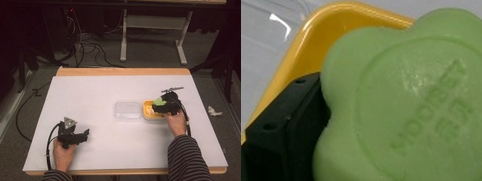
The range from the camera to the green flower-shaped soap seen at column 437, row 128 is 67 mm.
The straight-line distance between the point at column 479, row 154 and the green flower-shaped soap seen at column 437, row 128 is 11 mm.
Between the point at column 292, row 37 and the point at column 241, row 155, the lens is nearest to the point at column 241, row 155.
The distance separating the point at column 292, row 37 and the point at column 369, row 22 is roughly 60 mm.
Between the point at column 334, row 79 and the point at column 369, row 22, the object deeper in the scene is the point at column 369, row 22.
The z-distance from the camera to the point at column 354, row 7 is 145 mm.
